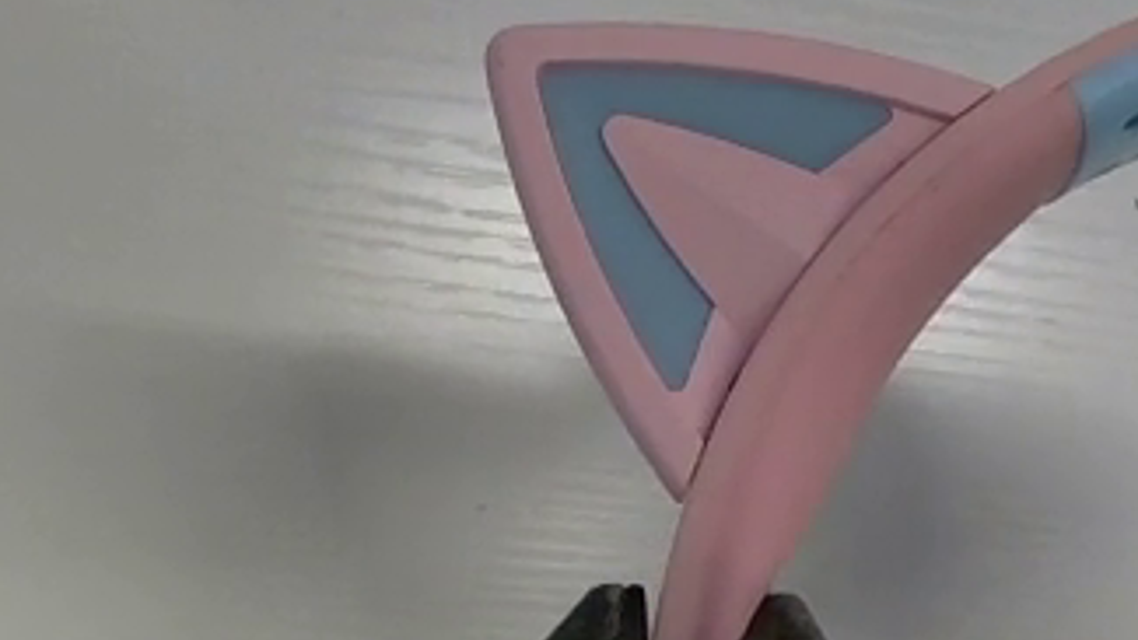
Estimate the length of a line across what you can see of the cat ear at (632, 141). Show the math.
Physical size ≈ 3.9 cm
Edge pixels: (499, 40), (800, 268)
Apparent size = √((800 − 499)² + (268 − 40)²) = 378 px
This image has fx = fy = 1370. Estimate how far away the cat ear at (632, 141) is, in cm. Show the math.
Distance = focal length × physical size / apparent size = 1370 × 3.9 / 378 = 14.1 cm
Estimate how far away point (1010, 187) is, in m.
0.13
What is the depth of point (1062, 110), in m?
0.13
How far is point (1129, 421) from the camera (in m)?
0.28
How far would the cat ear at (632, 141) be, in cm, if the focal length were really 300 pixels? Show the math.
Distance = focal length × physical size / apparent size = 300 × 3.9 / 378 = 3.1 cm
